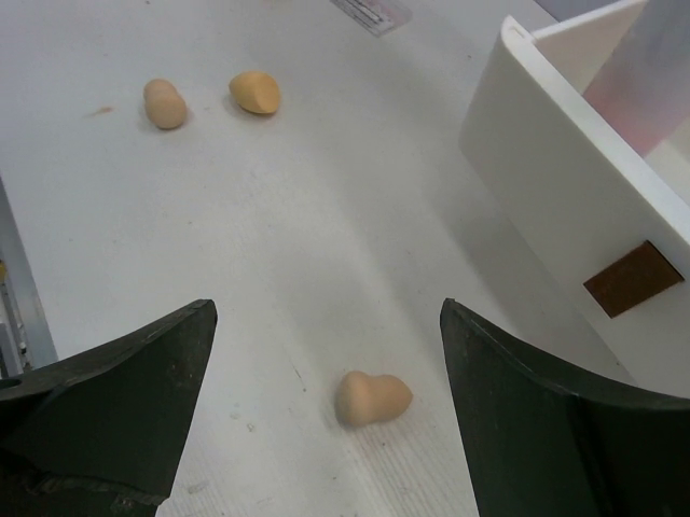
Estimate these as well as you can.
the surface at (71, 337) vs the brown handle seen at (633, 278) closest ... The brown handle seen at (633, 278)
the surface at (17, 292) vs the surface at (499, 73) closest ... The surface at (499, 73)
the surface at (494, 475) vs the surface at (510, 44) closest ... The surface at (494, 475)
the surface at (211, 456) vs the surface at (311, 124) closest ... The surface at (211, 456)
